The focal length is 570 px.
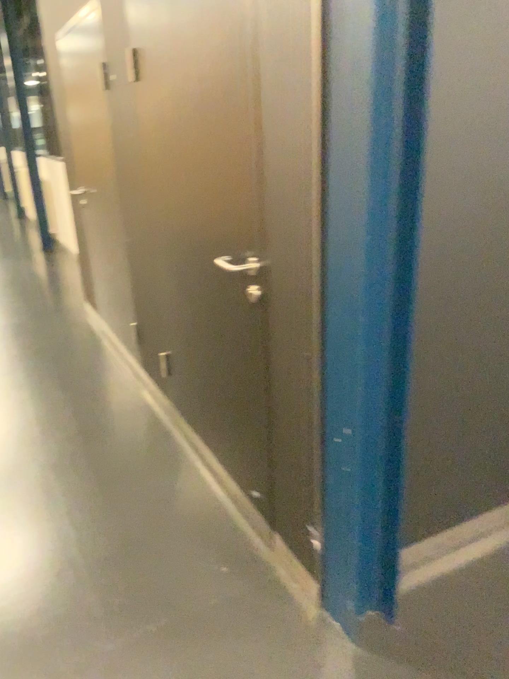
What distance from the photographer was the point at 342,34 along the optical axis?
44.1 inches

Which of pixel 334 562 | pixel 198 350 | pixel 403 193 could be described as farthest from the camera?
pixel 198 350

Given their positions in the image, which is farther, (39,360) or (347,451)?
(39,360)

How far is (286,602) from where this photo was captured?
1.77 metres

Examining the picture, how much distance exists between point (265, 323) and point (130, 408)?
1.57 m

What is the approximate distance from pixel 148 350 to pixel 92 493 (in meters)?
0.94

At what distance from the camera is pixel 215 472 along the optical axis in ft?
7.91

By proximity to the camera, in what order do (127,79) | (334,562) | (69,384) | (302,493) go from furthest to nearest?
(69,384) > (127,79) > (302,493) > (334,562)

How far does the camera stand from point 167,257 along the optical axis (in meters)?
2.46

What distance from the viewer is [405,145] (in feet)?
4.17

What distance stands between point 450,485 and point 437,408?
0.32m

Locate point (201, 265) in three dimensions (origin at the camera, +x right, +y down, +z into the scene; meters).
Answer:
(-0.19, -0.25, 2.10)

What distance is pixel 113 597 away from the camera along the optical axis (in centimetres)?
181

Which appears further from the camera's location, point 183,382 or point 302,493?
point 183,382

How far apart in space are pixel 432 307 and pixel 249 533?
42.3 inches

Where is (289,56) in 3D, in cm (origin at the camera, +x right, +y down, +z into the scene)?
(8, -64, 131)

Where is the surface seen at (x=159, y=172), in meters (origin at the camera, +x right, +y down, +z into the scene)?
(-0.39, -0.66, 2.33)

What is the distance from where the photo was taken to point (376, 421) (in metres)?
1.47

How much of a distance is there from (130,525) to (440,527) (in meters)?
1.12

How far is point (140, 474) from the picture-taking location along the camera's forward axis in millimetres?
2445

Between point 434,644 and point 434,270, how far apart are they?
1.05 metres

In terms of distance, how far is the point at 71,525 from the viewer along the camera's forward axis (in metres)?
2.15

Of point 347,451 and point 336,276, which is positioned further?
point 347,451
